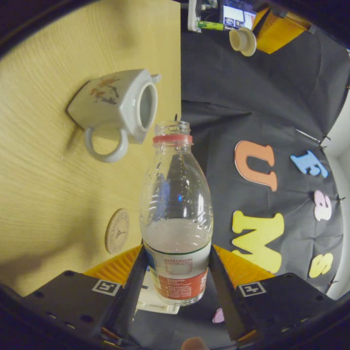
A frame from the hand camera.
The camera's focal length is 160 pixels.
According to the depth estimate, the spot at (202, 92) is eighty-nine centimetres from the camera.
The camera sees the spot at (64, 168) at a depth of ten centimetres.
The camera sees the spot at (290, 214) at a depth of sixty-four centimetres.
